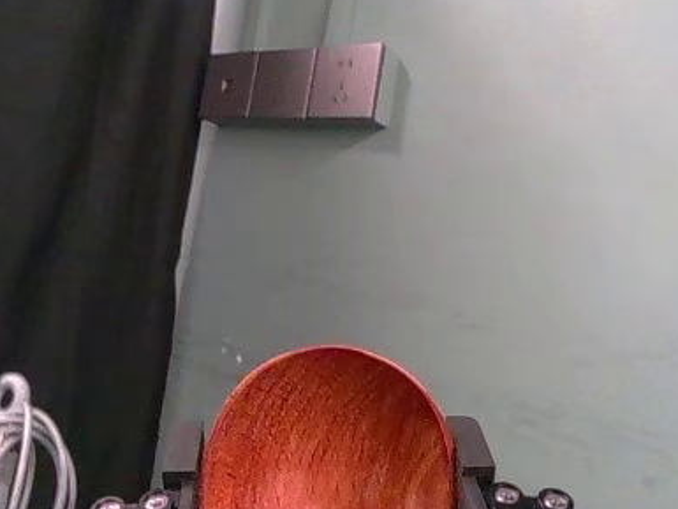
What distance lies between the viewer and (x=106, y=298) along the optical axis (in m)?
0.85

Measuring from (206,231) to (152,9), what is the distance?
294 mm

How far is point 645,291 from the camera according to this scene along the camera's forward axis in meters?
0.63

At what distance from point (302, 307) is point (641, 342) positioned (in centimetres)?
35.3

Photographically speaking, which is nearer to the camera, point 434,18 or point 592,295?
point 592,295

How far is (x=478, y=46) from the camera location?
72.5 centimetres

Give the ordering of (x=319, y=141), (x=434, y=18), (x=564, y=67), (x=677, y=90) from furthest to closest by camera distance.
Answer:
1. (x=319, y=141)
2. (x=434, y=18)
3. (x=564, y=67)
4. (x=677, y=90)

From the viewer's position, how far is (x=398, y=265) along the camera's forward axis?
2.461 ft

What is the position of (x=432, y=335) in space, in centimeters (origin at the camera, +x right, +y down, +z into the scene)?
(9.3, 8.0, 72.3)

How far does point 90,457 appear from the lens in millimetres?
857

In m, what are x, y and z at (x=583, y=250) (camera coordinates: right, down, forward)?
(0.222, -0.005, 0.656)

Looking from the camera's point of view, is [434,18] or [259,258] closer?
[434,18]

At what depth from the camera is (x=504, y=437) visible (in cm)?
67.9

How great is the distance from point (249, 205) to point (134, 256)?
15.8 centimetres

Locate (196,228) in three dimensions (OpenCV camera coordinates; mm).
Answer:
(-189, -35, 907)

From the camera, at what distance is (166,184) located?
872mm

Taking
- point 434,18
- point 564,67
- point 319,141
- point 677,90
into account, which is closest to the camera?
point 677,90

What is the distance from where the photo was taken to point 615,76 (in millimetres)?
653

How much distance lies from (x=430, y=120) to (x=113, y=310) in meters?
0.45

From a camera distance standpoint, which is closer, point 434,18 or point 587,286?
point 587,286

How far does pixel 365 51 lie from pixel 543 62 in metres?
0.18

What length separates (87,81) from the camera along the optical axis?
806 millimetres

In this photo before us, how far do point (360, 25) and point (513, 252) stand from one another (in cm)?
32.4
